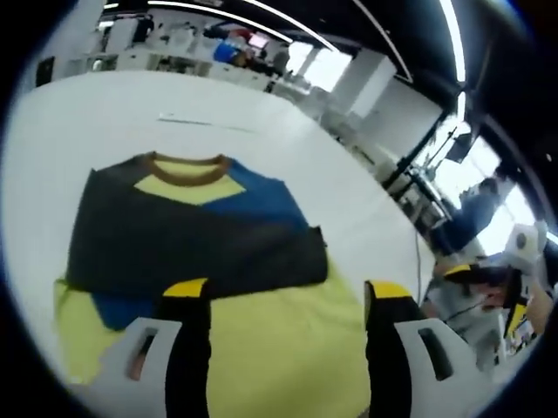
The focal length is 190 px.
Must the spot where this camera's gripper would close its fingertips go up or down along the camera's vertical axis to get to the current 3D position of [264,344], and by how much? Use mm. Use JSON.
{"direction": "down", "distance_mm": 80}

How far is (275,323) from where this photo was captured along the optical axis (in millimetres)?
156

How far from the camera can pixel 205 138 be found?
333 millimetres

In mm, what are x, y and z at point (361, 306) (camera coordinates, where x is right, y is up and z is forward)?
(106, -145, 217)

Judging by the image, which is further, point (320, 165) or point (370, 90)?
point (370, 90)

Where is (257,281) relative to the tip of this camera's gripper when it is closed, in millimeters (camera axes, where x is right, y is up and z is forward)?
(-27, -30, 57)

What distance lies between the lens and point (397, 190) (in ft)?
5.069

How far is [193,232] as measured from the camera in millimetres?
184

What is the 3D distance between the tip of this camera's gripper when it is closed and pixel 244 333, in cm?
7.7

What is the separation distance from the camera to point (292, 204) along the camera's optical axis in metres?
0.304

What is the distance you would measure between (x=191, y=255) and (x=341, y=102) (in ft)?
14.730

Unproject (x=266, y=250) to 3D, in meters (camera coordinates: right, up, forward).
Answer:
(-0.023, -0.054, 0.214)

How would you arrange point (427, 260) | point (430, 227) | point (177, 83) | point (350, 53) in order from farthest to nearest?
1. point (350, 53)
2. point (430, 227)
3. point (177, 83)
4. point (427, 260)

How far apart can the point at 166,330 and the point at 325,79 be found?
6.308 m

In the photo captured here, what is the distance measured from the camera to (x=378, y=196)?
22.59 inches

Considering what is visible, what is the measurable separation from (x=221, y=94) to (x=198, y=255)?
65.9 centimetres

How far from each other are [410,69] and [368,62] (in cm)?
105.2

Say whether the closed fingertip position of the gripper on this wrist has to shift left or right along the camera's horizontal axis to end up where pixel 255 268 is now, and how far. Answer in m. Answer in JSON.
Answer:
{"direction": "left", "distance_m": 0.031}

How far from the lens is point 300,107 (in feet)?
6.727

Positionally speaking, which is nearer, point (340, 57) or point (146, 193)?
point (146, 193)

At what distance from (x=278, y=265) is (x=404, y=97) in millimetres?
5340

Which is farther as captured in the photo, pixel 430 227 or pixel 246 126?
pixel 430 227

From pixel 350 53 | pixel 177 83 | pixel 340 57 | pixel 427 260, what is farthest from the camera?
pixel 340 57

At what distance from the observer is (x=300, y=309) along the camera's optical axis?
18.0cm

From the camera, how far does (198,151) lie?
0.294 meters

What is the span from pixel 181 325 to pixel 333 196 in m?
0.384

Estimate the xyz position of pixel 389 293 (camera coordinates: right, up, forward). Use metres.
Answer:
(0.055, -0.048, 0.080)
